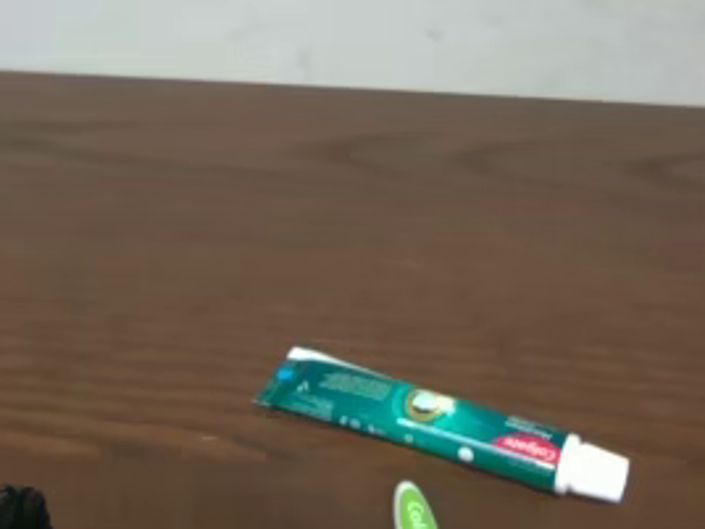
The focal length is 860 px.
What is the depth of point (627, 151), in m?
0.56
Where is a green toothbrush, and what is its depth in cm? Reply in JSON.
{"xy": [414, 514], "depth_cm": 28.0}
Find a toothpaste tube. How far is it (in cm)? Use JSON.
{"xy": [324, 390], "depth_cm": 33.4}
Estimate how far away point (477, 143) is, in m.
0.55
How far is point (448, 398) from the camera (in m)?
0.32
